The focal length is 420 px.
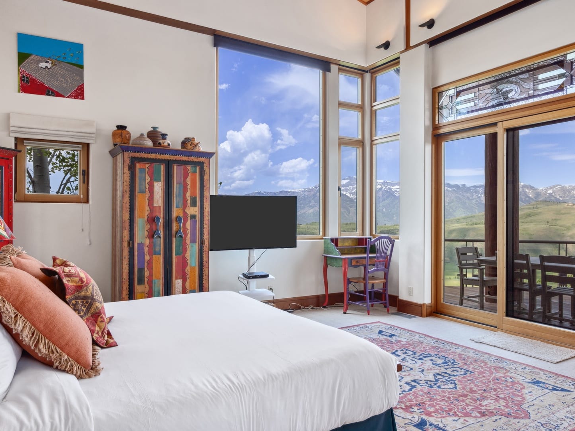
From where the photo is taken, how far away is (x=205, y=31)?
454 centimetres

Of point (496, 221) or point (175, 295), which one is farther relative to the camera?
point (496, 221)

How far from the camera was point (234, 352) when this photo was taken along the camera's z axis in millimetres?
1738

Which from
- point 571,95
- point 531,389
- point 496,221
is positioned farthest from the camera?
point 496,221

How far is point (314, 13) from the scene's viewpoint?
5154mm

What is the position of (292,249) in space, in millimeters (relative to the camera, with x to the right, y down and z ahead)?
(59, 422, 5184)

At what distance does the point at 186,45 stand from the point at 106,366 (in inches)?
149

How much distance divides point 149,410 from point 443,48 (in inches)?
190

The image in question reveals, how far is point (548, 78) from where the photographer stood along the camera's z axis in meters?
3.77

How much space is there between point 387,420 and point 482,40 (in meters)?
4.04

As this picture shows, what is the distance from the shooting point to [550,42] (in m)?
3.73

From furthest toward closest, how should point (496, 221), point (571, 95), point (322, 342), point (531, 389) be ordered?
point (496, 221) → point (571, 95) → point (531, 389) → point (322, 342)

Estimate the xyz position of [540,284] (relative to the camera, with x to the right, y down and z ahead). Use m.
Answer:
(2.36, 0.64, 3.84)

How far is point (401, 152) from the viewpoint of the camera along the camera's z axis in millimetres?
5129

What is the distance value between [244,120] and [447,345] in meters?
3.25

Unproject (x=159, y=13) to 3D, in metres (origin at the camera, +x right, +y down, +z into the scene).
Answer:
(-1.26, -2.00, 4.18)

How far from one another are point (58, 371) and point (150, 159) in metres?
2.65

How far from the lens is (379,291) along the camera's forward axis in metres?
5.50

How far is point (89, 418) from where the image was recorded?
48.6 inches

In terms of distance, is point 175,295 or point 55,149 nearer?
point 175,295

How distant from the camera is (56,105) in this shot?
3.87 metres

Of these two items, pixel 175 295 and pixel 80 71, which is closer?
pixel 175 295

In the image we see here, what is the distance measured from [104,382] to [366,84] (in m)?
5.26
